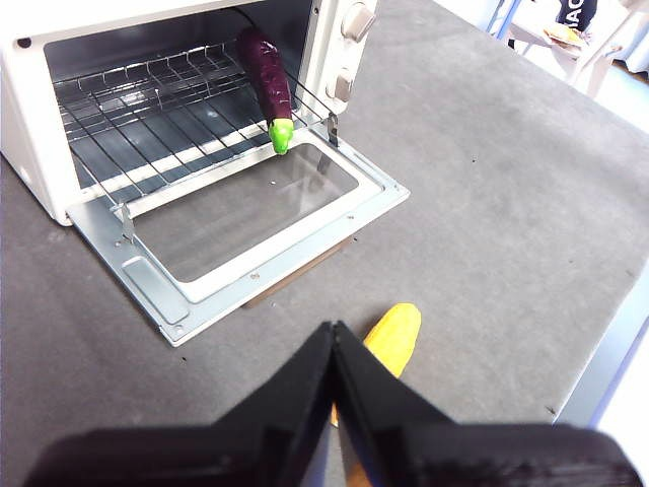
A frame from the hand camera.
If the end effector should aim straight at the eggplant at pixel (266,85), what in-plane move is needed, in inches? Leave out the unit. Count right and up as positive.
-2.6, +2.3
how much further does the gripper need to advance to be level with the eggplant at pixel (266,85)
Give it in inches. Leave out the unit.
15.1
